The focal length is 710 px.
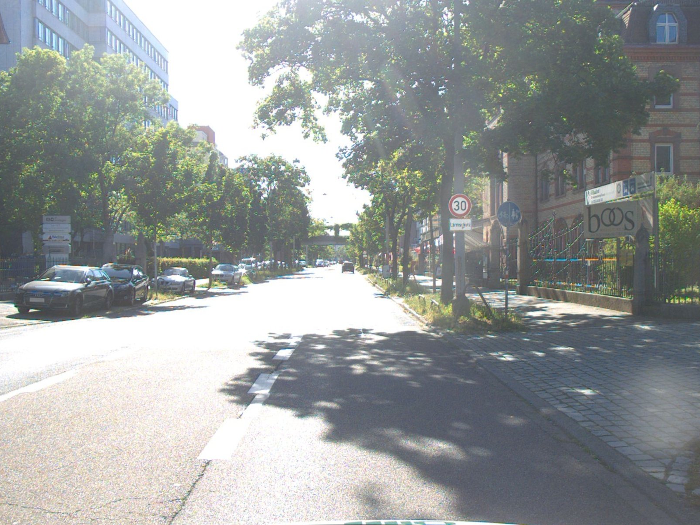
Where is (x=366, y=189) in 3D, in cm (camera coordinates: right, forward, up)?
(111, 4820, 473)

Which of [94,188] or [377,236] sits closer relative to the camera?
[94,188]

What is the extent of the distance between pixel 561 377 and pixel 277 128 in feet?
55.9

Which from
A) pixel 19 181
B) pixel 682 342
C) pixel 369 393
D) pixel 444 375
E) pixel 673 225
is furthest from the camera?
pixel 19 181

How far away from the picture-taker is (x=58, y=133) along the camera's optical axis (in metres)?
44.8

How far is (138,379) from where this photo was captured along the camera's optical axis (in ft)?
31.3

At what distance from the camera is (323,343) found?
1394 cm

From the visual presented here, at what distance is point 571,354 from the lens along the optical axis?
36.2ft

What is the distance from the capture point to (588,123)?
51.7 feet

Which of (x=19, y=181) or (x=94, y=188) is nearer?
(x=19, y=181)

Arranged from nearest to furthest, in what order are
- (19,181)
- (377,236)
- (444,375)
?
1. (444,375)
2. (19,181)
3. (377,236)

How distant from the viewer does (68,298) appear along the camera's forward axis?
864 inches

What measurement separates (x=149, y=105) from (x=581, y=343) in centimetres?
4228

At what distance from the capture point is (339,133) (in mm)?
23362

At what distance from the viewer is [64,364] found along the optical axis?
37.3 feet

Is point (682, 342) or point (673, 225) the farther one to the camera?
point (673, 225)

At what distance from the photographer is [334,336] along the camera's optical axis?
1524cm

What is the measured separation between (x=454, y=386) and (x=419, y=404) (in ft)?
4.65

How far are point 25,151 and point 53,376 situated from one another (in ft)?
121

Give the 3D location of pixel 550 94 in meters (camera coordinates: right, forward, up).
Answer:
(5.47, 19.17, 4.38)

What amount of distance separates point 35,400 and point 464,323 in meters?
10.7

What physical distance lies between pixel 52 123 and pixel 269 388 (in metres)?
39.7

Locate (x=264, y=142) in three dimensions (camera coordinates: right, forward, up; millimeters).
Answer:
(-2915, 24017, 3888)
